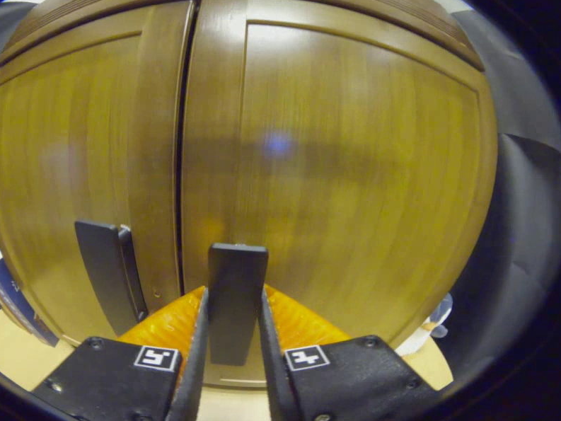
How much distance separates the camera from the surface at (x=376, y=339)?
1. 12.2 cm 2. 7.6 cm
2.
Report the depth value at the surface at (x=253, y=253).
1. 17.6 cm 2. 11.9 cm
2.
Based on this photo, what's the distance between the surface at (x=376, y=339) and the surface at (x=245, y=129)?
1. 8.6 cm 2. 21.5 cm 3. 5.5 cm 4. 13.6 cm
4.
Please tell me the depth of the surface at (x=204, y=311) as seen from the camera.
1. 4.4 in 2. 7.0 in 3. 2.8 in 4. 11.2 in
1.
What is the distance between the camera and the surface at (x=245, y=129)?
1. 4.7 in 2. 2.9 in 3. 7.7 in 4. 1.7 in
1.
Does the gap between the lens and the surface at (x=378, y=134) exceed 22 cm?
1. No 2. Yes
1.
